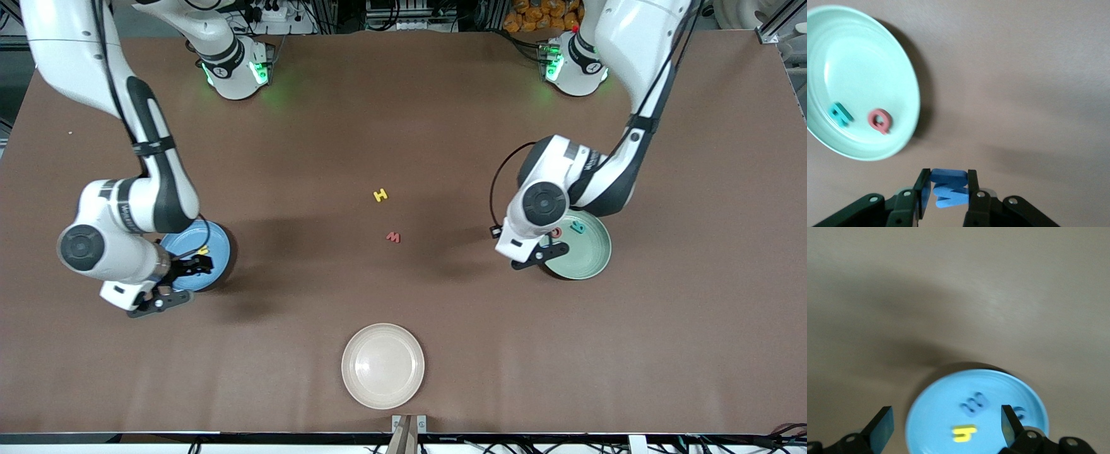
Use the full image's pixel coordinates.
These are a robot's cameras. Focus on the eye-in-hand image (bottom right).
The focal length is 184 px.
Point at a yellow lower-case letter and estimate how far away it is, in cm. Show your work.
Pixel: (963, 433)
Edges: (953, 434), (975, 432)
Apparent size = √((975 − 953)² + (434 − 432)²) = 22 px
Actual size ≈ 3.3 cm
Depth = focal length × actual size ÷ apparent size = 184 × 3.3 ÷ 22 = 27.6 cm
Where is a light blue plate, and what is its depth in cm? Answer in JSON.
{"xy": [934, 416], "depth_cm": 26.3}
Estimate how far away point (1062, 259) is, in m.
0.230
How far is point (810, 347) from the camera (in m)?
0.243
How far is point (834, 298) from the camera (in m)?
0.231
